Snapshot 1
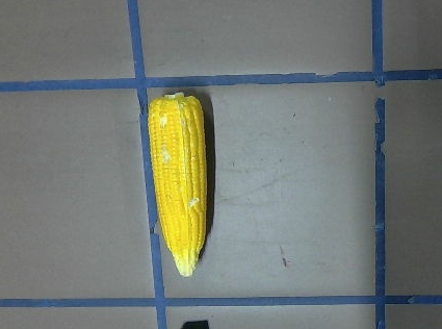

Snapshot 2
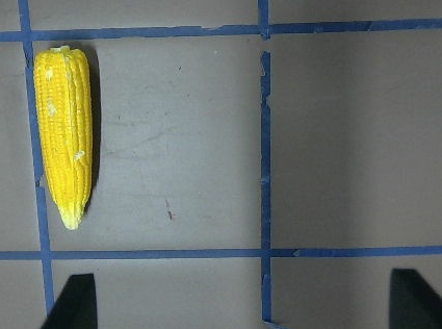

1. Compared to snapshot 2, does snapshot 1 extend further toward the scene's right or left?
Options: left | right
left
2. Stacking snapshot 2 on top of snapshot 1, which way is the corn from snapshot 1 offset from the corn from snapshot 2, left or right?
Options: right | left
right
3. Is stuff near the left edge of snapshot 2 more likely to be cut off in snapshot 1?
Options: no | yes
no
